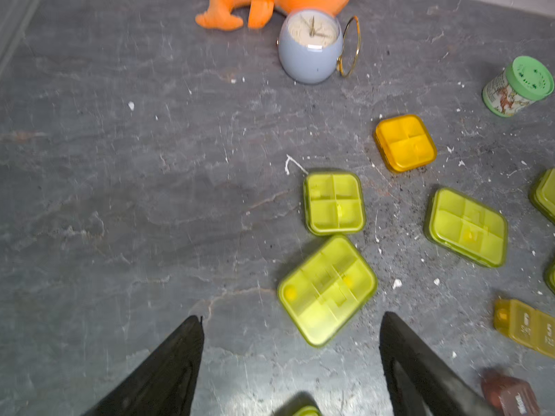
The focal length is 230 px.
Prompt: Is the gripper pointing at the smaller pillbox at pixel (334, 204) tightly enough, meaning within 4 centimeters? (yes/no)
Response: No.

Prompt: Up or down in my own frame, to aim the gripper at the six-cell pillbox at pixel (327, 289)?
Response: down

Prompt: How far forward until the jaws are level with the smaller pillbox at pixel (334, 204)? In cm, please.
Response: 16.9

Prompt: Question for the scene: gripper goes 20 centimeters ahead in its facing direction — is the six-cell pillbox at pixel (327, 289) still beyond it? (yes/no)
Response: No.

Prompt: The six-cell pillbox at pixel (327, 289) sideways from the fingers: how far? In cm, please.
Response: 3.6 right

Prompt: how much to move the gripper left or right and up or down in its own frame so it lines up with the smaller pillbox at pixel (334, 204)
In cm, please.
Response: 4.9 right, 3.5 down

